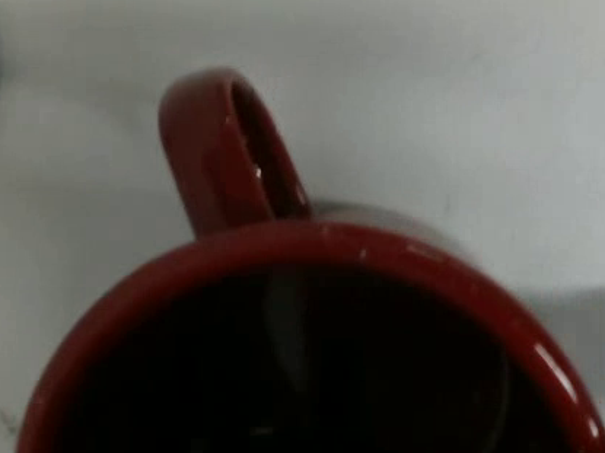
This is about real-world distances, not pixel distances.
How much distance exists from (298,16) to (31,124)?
7.1cm

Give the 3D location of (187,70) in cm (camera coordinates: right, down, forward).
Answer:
(-2.8, -3.8, 21.8)

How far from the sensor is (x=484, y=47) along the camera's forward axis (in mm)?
208

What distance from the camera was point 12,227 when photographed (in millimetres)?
230

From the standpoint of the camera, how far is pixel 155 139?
22.2cm

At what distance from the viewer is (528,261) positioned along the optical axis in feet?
0.701

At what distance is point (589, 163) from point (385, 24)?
5.9 cm

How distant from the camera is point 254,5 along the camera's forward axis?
214 millimetres

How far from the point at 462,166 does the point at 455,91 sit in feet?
0.060

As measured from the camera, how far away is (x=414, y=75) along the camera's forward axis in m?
0.211

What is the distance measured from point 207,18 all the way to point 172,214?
0.049 m

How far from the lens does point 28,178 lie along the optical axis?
0.227 m

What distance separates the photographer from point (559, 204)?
8.30 inches

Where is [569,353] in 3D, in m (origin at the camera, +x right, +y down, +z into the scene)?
(0.066, 0.032, 0.215)

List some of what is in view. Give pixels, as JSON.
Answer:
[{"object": "red mug", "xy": [338, 265]}]
